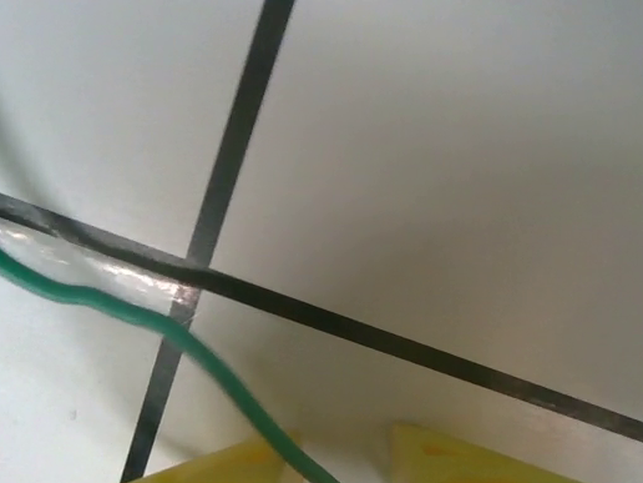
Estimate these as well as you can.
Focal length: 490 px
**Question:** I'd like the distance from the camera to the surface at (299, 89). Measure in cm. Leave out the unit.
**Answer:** 7.1

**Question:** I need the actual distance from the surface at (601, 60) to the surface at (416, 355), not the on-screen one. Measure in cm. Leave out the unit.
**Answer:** 5.2

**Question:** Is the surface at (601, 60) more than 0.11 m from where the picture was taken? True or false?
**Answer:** false

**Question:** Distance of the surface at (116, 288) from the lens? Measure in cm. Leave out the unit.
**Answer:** 8.1

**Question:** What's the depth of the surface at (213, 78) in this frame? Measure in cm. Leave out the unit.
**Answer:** 7.1

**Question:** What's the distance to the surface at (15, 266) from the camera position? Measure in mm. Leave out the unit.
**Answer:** 79

